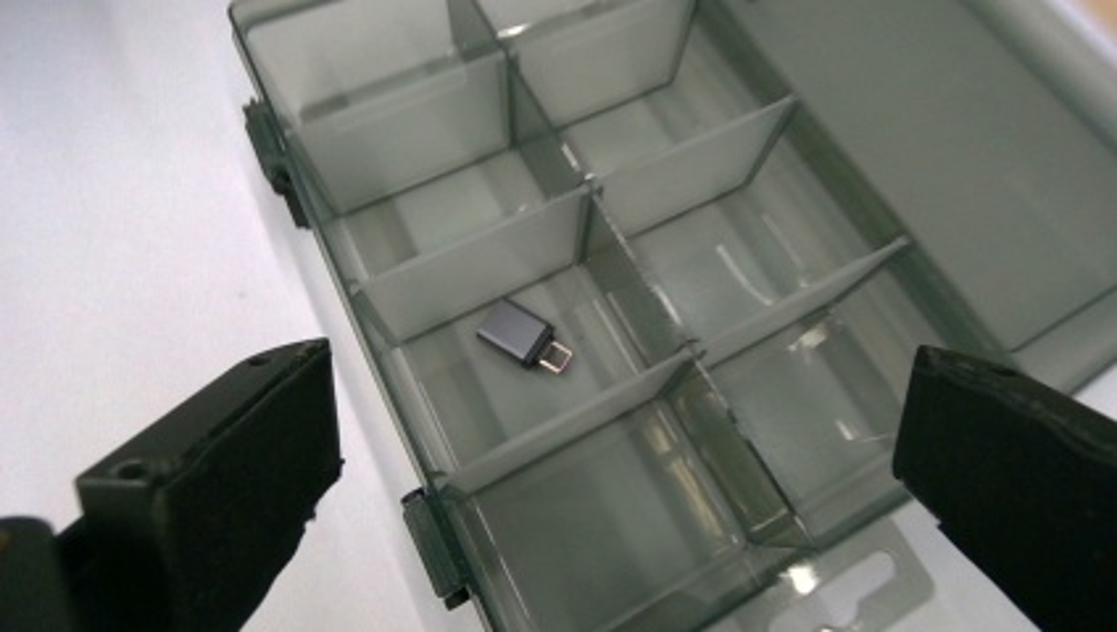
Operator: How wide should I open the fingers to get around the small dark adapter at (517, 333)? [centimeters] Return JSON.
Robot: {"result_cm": 1.3}
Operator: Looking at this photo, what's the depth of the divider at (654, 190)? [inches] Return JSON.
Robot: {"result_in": 6.4}
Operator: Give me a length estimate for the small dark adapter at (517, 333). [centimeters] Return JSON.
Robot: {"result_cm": 2.8}
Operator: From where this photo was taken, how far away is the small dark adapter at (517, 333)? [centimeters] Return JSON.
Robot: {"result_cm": 16.5}
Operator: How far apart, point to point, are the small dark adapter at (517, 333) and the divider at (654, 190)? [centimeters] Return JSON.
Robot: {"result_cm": 5.6}
